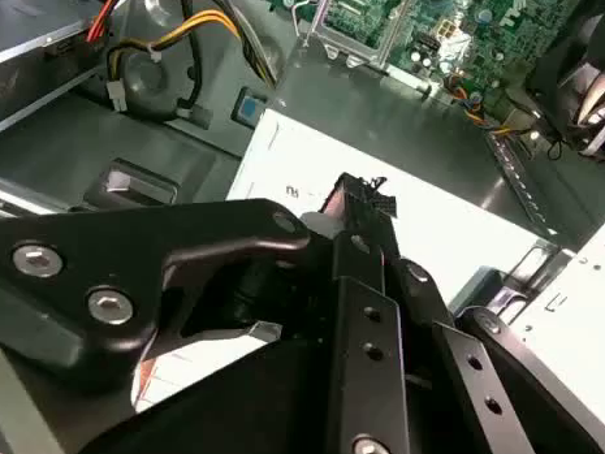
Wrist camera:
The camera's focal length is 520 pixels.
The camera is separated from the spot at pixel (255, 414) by 0.07 meters.
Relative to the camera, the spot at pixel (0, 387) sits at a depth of 0.07 meters.
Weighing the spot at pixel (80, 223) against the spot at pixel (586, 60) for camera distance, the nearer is the spot at pixel (80, 223).
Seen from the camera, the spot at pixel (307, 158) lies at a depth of 0.21 meters.
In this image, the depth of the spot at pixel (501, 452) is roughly 0.07 meters.
